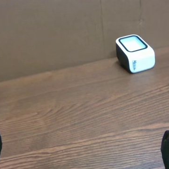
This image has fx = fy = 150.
**What's the fingertip-to-target distance if the target is the scanner seen at 134,54? Roughly is fine. Say it as you would aloud.**
Four hundred twenty-five millimetres.

